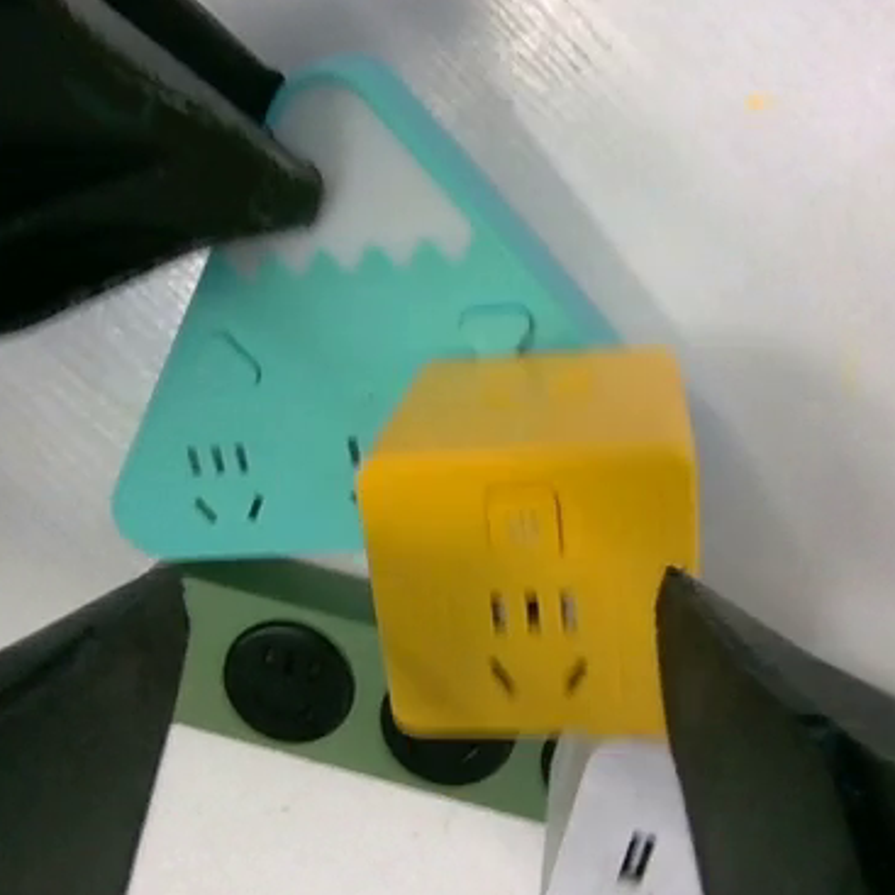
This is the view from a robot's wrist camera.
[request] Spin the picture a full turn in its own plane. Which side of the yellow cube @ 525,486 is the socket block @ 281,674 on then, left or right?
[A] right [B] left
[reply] [B]
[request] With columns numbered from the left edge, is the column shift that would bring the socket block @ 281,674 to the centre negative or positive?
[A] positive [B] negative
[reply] [A]
